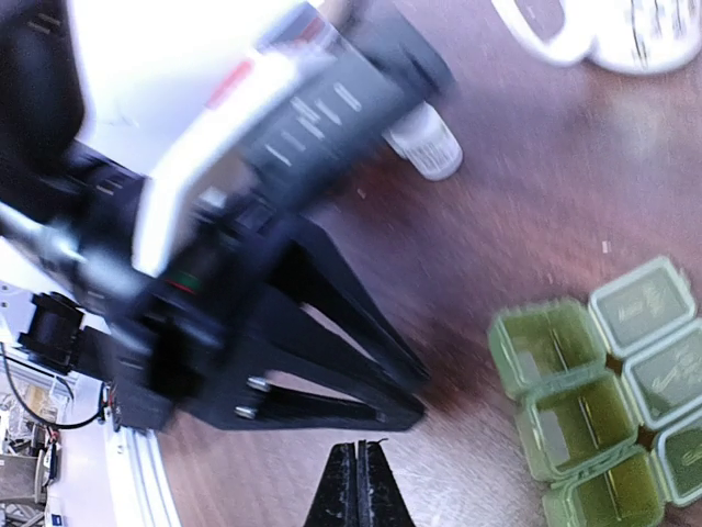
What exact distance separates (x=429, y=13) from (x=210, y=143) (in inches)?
13.83

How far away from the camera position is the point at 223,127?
0.075 m

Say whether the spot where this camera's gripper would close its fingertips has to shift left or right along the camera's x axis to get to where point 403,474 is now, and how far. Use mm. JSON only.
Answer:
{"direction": "right", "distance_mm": 19}

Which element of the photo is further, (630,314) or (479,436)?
(479,436)

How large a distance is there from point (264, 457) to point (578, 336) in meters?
0.185

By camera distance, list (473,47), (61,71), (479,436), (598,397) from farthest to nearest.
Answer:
(473,47), (479,436), (598,397), (61,71)

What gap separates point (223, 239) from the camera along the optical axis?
4.51 inches

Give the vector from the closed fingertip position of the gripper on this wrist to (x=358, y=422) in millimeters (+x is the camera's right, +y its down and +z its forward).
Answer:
(-1, 5, 38)

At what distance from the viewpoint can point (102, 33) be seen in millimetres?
395

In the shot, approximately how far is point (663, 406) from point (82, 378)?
77.8 cm

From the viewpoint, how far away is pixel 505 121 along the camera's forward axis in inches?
7.85

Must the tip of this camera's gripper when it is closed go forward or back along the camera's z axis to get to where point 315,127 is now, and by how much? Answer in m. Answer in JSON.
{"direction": "back", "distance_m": 0.018}

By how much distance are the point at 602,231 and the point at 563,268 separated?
0.025 meters

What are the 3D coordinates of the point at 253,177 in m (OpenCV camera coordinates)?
(-0.024, -0.020, 0.084)

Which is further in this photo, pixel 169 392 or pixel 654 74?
pixel 654 74

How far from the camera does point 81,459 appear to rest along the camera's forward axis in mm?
409

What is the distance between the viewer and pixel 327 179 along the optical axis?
0.266 feet

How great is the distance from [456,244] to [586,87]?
0.124 meters

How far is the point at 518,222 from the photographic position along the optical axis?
0.552 feet

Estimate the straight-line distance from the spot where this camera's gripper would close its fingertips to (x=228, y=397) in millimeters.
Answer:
49

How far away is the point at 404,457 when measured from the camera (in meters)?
0.151

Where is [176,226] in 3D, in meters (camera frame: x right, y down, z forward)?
(-0.049, -0.009, 0.093)

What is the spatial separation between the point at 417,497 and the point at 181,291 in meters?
0.128

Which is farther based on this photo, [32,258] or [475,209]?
[475,209]

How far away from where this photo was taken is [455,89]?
9.46 inches

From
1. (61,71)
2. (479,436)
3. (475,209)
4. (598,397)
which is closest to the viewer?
(61,71)

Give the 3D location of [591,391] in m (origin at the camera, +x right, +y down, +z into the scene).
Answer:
(0.083, 0.046, 0.108)
